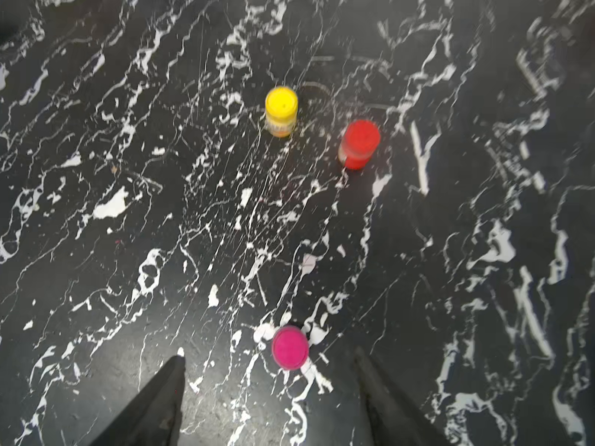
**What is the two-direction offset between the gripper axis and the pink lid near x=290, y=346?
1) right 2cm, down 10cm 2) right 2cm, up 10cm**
1

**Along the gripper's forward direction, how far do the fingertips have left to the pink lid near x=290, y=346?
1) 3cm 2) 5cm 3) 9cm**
3

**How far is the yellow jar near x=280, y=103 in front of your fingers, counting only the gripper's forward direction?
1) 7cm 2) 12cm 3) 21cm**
3

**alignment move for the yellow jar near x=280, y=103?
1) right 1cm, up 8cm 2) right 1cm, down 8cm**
1

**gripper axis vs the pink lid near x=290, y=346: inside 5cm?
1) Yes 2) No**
2

